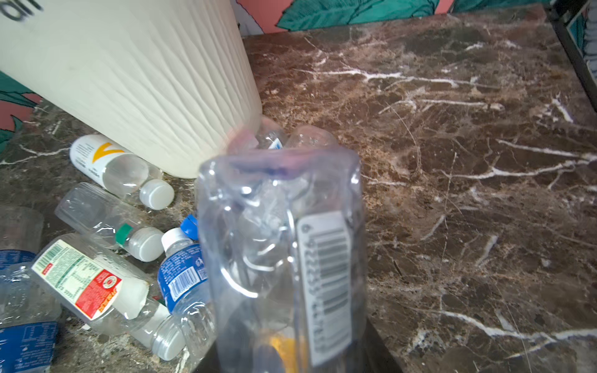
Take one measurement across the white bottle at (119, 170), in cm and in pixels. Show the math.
Real size: about 18.7 cm
Edges: (73, 143), (171, 202)
Apparent size = sqrt((171 - 73)^2 + (202 - 143)^2) = 114 px
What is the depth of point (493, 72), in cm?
32.3
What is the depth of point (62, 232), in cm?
36.0
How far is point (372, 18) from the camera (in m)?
0.45
